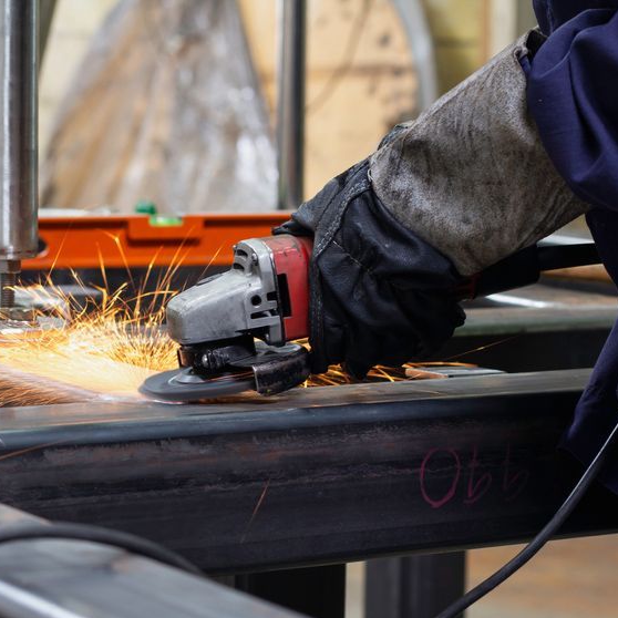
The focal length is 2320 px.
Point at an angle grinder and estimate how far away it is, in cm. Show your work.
Location: (275, 315)
Edge pixels: (142, 384), (594, 245)
Span in the image = sqrt((594 - 142)^2 + (384 - 245)^2) = 473 px
Actual span: about 31.7 cm
Depth = focal length * actual span / span in the image = 2320 * 31.7 / 473 = 155.5 cm
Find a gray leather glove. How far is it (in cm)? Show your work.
Location: (428, 218)
Edge pixels: (315, 371), (541, 39)
Span in the image = sqrt((541 - 315)^2 + (371 - 39)^2) = 402 px
Actual span: about 26.4 cm
Depth = focal length * actual span / span in the image = 2320 * 26.4 / 402 = 152.4 cm
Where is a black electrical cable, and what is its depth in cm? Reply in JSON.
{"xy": [523, 553], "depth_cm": 157.0}
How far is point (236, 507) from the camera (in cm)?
147.5
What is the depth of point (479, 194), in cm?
150.8
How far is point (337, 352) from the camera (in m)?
1.57
